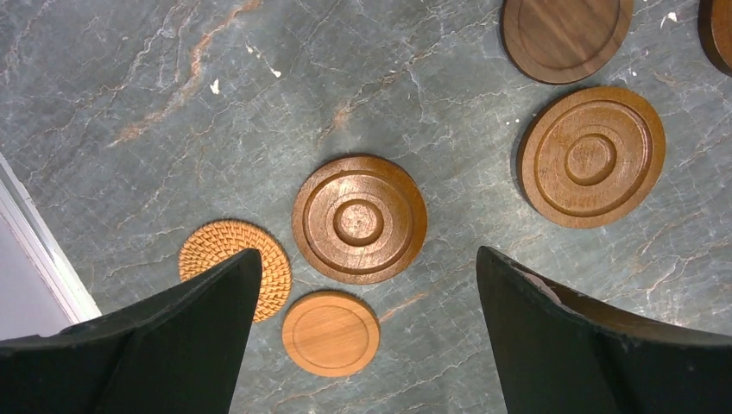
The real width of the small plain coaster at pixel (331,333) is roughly 0.090 metres.
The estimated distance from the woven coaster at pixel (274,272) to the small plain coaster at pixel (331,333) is 0.076 metres.
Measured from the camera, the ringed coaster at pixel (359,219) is 0.306 metres away.
